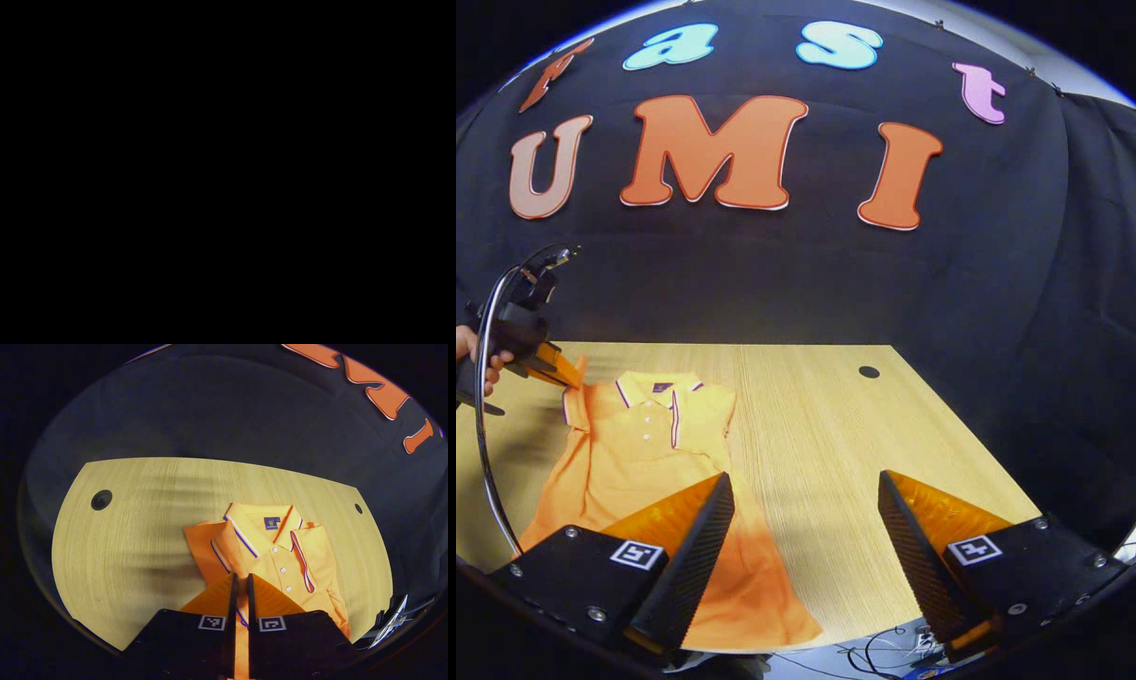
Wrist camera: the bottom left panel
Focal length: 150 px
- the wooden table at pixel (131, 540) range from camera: 23.7 centimetres.
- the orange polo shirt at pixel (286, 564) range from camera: 26.5 centimetres.
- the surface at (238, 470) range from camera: 40.0 centimetres.
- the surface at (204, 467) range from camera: 38.0 centimetres.
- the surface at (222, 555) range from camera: 16.0 centimetres.
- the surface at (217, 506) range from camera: 32.0 centimetres.
